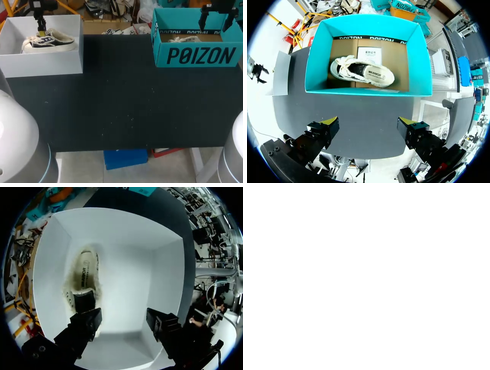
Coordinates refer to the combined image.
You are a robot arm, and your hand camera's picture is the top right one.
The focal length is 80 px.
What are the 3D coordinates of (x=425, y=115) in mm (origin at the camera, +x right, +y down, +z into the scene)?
(434, 191, 480)

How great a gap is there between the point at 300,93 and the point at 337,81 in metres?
0.269

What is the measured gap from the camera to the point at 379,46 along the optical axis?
1.123 ft

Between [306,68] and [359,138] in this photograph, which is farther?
[359,138]

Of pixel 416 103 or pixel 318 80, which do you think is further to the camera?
pixel 416 103

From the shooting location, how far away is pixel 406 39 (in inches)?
11.84

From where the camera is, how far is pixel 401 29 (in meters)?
0.250

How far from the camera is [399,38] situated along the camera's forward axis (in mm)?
306

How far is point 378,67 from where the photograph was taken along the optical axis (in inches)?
11.48

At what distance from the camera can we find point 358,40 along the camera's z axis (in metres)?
0.340

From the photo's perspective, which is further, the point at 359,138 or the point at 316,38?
the point at 359,138

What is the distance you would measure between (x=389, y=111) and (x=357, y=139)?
21.8cm

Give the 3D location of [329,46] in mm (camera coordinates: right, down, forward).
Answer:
(-192, -213, 307)

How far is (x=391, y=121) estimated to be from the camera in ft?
1.149

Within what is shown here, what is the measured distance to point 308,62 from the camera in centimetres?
19.5

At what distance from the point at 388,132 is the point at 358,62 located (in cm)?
34.2

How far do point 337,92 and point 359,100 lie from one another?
0.167m
